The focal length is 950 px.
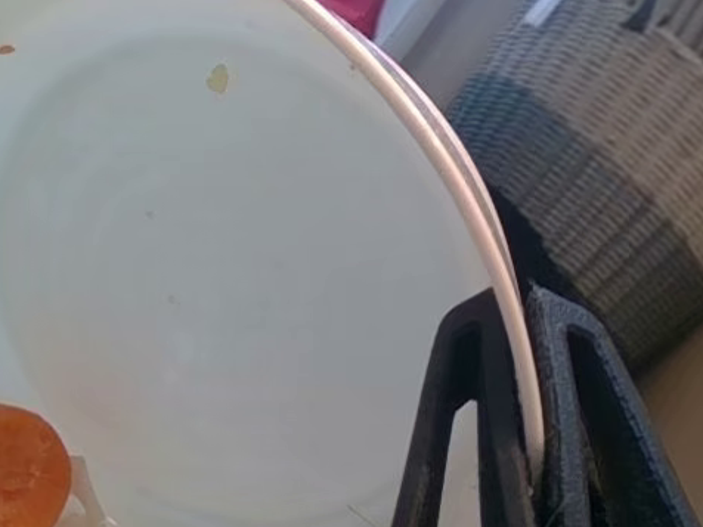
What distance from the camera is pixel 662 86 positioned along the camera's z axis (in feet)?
3.327

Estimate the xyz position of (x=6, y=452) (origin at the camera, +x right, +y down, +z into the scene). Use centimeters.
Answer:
(-6.9, 3.8, 19.5)

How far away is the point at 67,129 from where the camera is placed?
0.183m

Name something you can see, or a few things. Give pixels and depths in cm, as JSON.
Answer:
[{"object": "dish", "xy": [56, 309], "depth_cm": 20.0}]

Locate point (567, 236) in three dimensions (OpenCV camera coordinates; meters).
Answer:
(0.228, -0.027, 0.988)

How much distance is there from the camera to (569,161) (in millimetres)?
1000

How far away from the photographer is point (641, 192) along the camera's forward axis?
3.208 ft

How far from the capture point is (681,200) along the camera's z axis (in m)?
0.981

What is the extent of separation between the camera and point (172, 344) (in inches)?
7.79

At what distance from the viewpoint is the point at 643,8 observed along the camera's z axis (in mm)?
1074

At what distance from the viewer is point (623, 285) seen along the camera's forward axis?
989 mm
